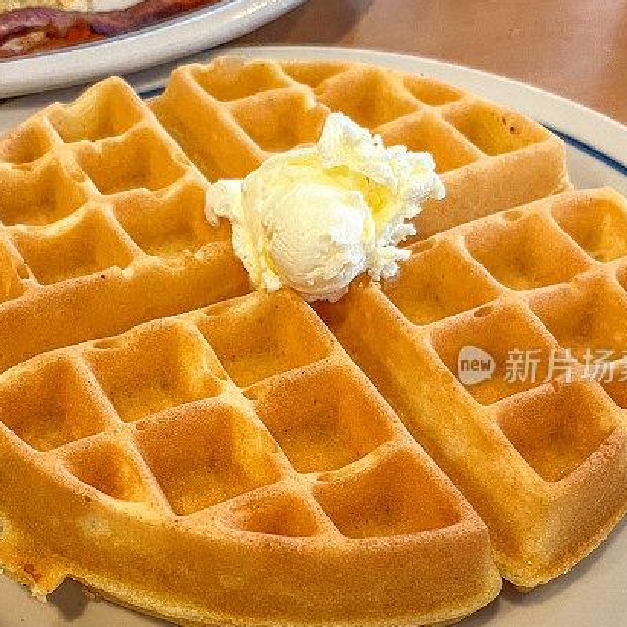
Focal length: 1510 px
what's the real distance the whipped butter dollop at (x=325, y=211) to the crispy bacon piece at (x=173, y=2)
Answer: 162 mm
I want to know how far the whipped butter dollop is from the camera.
Answer: 363 mm
Depth of the crispy bacon piece at (x=173, y=2) from the viewer?
Answer: 496 mm
Need depth of the point at (x=371, y=106) from the camera.
Answer: 440 mm
please estimate depth for the waffle at (x=278, y=389)
Answer: 361 mm
